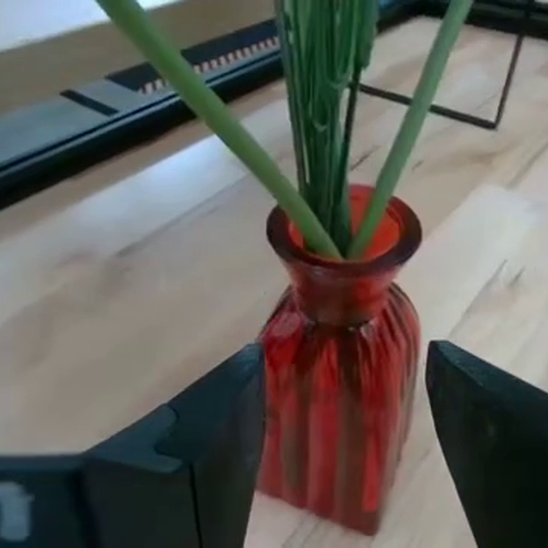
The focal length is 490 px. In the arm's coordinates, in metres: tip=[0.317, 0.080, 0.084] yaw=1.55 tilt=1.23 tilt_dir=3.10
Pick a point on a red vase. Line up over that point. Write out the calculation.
Red vase: pixel (341, 332)
Going straight down, the gripper lands at: (324, 542)
Offset right in the image ≈ -0.001 m
Offset up in the image ≈ 0.019 m
Image right, in the arm's axes = (cos(yaw), sin(yaw)) = (cos(1.55), sin(1.55)) = (0.021, 1.000)
Image up, in the arm's axes = (-sin(yaw), cos(yaw)) = (-1.000, 0.021)
Move = offset right × image right + offset up × image up = -0.001 × (0.021, 1.000) + 0.019 × (-1.000, 0.021) = (-0.019, -0.001) m
New position = tip + move = (0.317, 0.080) + (-0.019, -0.001) = (0.298, 0.079) m
Length of the move = √((-0.019)² + (-0.001)²) = 0.019 m
Already lined up (within 0.02 m)? 0.019 < 0.02, so yes
